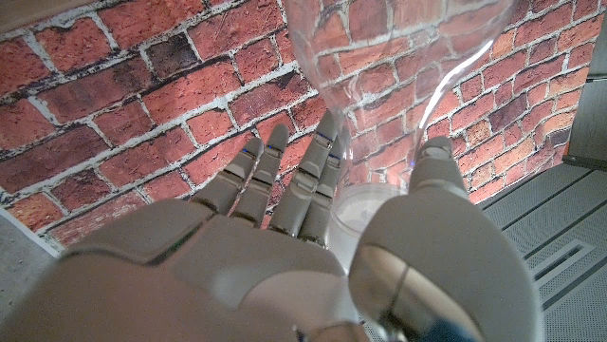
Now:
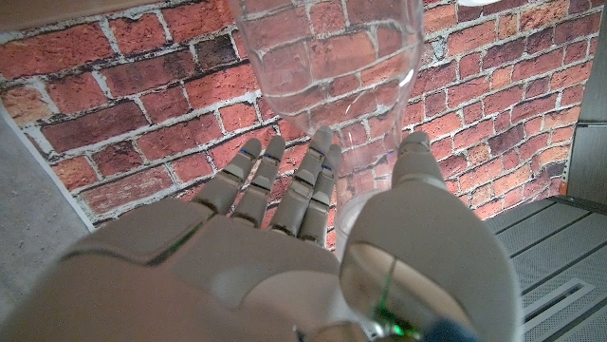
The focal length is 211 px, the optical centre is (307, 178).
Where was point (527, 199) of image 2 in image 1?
[530, 172]
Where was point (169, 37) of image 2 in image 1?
[114, 44]
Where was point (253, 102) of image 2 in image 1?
[225, 107]
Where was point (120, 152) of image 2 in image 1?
[83, 183]
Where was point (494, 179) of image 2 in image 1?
[495, 157]
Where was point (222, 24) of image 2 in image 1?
[174, 21]
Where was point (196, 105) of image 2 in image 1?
[160, 120]
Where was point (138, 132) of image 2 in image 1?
[99, 158]
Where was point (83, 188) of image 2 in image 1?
[50, 226]
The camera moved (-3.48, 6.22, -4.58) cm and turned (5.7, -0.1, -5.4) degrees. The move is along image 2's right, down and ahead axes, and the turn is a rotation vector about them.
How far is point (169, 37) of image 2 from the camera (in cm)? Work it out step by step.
In image 1: (114, 44)
Lens distortion: small, but non-square pixels can throw off triangulation
Depth ~ 45.8 cm
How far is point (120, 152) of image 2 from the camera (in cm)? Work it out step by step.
In image 1: (83, 183)
Lens distortion: small
Corrected for the turn = (83, 183) rotated by (-5.7, 0.1, 5.4) degrees = (83, 183)
Disparity in x = 83 - 120 = -37 px
Pixels from centre = 83 - 307 = -224 px
Depth = (focal length * move right - pixels from centre * move ahead) / disparity = (211 * (-3.48) - (-224) * (-4.58)) / (-37) = (-734.28 - 1025.92) / (-37) = -1760.2 / (-37) = 47.6 cm
